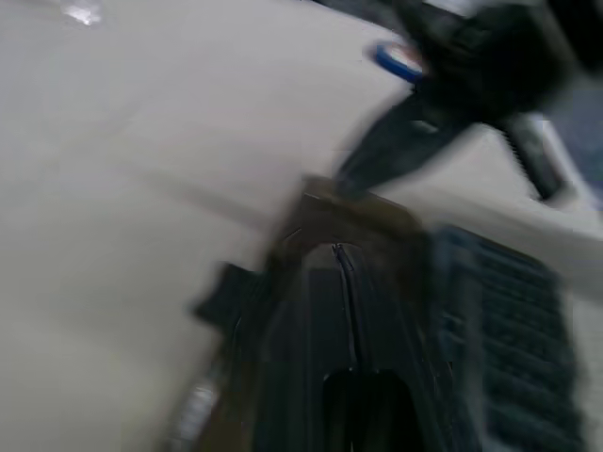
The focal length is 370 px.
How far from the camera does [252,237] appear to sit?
0.668 ft

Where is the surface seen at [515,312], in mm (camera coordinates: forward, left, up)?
(198, -114, -45)

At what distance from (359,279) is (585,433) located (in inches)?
6.41

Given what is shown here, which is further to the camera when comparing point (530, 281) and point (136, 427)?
point (530, 281)

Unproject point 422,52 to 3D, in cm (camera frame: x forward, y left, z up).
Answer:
(15.5, -5.0, 7.4)

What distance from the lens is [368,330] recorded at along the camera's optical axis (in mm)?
64

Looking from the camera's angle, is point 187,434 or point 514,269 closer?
point 187,434

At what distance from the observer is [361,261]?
0.256 ft

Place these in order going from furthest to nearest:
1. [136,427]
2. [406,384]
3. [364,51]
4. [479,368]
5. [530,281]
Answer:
1. [364,51]
2. [530,281]
3. [479,368]
4. [136,427]
5. [406,384]

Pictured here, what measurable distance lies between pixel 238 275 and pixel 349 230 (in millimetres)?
74

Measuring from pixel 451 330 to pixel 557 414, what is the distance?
0.175ft

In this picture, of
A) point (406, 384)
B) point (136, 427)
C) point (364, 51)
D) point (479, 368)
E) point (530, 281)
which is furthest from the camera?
point (364, 51)

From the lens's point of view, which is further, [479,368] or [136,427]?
[479,368]

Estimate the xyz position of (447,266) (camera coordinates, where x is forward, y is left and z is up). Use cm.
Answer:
(21.2, -8.2, -2.1)

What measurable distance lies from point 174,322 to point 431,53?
0.156m

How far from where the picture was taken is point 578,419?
0.163 meters

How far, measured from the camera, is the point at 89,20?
371 mm

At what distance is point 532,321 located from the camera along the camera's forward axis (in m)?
0.196

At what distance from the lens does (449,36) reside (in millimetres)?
152

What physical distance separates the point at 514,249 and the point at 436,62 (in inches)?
6.16

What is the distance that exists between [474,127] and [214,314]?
0.139 metres

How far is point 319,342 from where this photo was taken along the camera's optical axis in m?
0.061

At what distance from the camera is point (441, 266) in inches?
8.29
